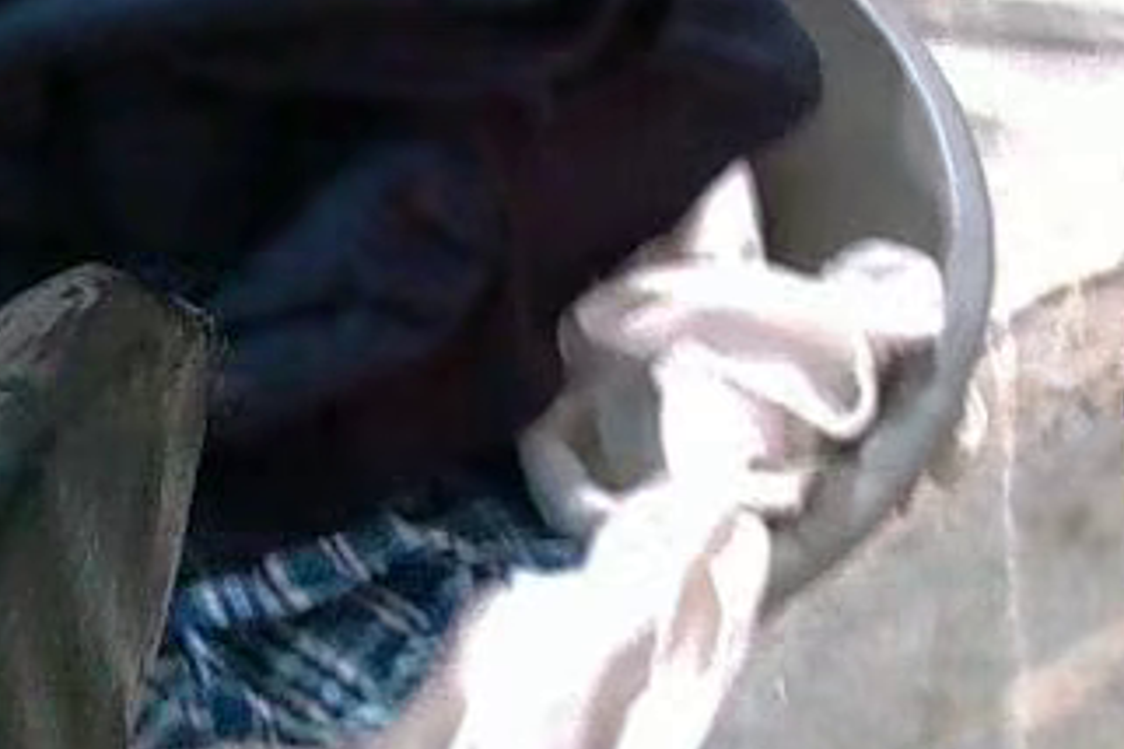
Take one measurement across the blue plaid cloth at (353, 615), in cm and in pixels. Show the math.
Physical span ≈ 4.0 cm
Edge pixels: (337, 533), (375, 729)
Span in pixels = √((375 - 337)² + (729 - 533)²) = 200 px
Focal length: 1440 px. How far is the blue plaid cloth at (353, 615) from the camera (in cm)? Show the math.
Distance = focal length · physical span / span in pixels = 1440 · 4.0 / 200 = 28.8 cm
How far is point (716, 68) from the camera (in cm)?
33.4
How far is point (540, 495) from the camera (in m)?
0.34
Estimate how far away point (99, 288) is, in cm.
9.1
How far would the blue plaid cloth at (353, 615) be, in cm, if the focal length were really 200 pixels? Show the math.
Distance = focal length · physical span / span in pixels = 200 · 4.0 / 200 = 4.0 cm
